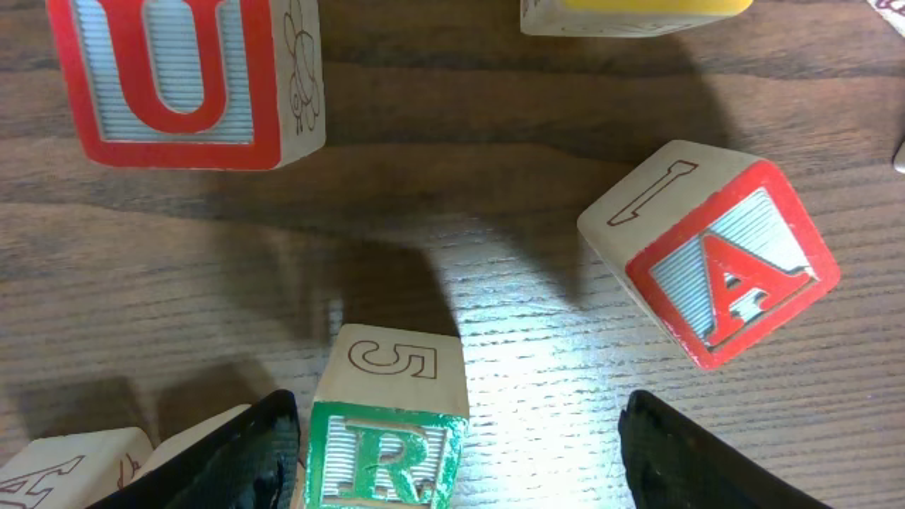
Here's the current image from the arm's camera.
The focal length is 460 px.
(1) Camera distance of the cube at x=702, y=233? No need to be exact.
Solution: 0.08m.
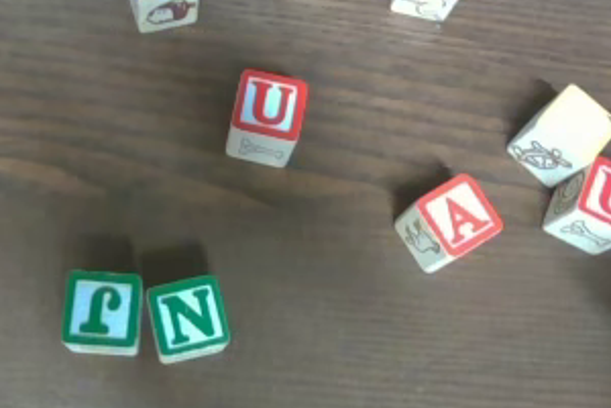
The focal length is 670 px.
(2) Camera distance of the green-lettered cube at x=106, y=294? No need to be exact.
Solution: 0.27m.
